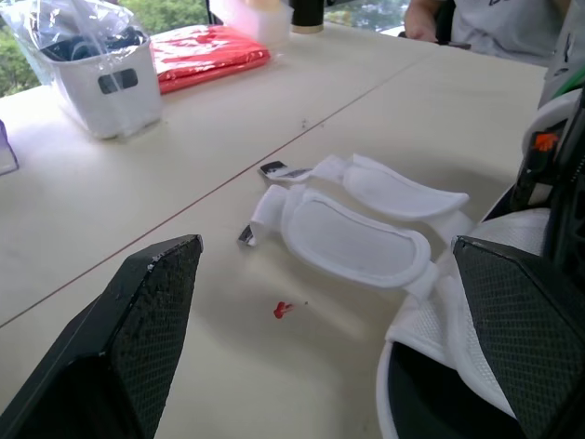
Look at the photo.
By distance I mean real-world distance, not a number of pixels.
**Question:** Can you estimate how far the spot at (273, 18) is from the spot at (281, 184)? Say it as you would aloud.
**Answer:** three hundred fifty-two millimetres

**Question:** Checking: how far is the spot at (273, 18) from my camera right now? Say it as you would aloud.
**Answer:** five hundred twenty-seven millimetres

**Question:** i need the depth for the spot at (348, 232)
Say it as you would aloud.
**Answer:** two hundred seventeen millimetres

